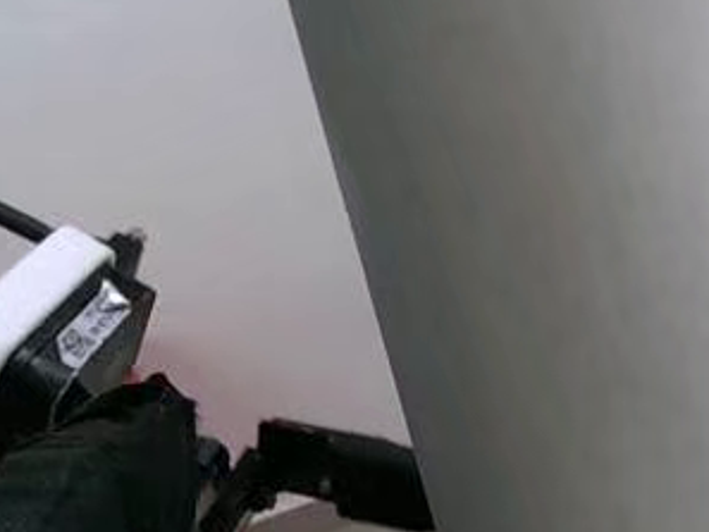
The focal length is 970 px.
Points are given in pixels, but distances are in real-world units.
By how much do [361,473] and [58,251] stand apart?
0.318 ft

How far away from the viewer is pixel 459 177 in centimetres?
8.5

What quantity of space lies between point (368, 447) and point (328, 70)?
0.604 ft

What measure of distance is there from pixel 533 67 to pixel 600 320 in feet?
0.078

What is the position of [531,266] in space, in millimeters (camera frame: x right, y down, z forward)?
(16, 0, 86)

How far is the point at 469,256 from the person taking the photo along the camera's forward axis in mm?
87

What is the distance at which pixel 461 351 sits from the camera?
9.2 cm

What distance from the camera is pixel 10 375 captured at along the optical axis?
0.663 feet

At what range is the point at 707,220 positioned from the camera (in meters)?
0.089

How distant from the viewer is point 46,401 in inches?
7.97

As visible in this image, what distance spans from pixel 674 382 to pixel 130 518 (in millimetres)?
51

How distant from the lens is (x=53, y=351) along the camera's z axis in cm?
20.5

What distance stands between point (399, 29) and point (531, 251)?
22 millimetres

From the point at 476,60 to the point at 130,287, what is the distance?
0.160 m

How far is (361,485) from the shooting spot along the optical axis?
0.847 ft

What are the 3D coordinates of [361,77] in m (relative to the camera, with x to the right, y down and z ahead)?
(0.001, -0.017, 0.087)

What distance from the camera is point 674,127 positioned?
0.277 ft

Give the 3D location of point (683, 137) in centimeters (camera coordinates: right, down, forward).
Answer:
(2.9, -1.1, 8.5)
